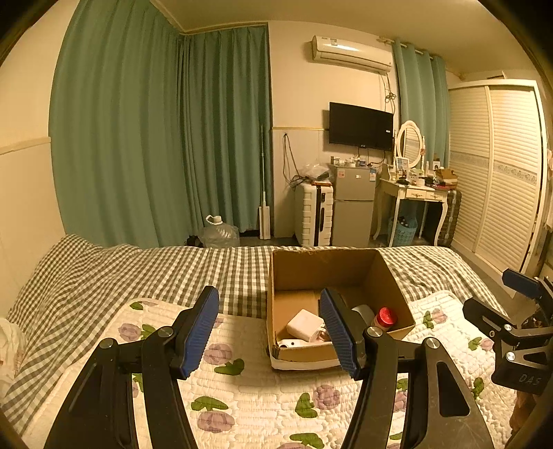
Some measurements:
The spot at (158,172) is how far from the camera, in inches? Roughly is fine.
59 in
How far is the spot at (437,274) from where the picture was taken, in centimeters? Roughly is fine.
42 cm
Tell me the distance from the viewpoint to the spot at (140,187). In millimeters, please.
1256 mm
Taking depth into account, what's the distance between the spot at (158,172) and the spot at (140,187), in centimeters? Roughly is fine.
29 cm
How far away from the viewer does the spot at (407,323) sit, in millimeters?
265 mm
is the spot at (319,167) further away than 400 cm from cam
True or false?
False
